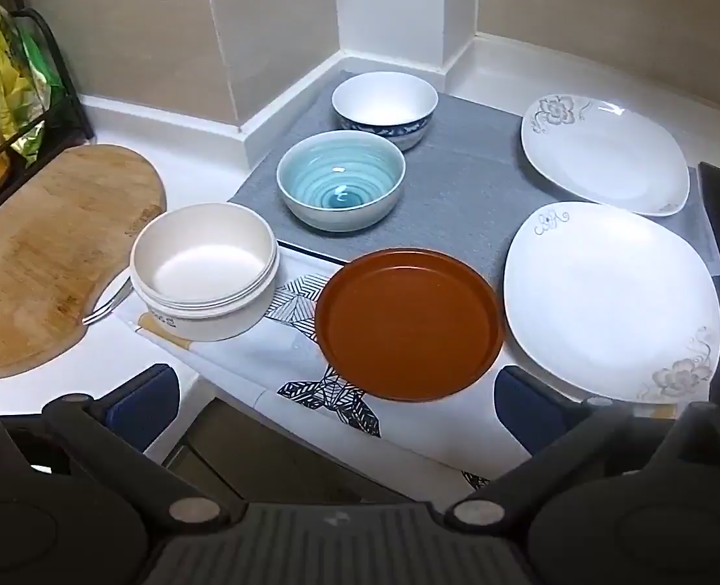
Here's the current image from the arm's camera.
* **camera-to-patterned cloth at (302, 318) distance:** 400 millimetres
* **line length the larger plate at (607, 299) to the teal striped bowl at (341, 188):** 285 millimetres
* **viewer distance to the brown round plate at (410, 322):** 393 millimetres
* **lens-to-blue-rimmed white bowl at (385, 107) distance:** 553 millimetres
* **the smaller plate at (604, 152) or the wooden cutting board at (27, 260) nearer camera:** the wooden cutting board
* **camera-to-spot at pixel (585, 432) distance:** 83 millimetres
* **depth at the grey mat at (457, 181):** 505 millimetres
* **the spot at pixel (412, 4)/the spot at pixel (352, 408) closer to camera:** the spot at pixel (352, 408)
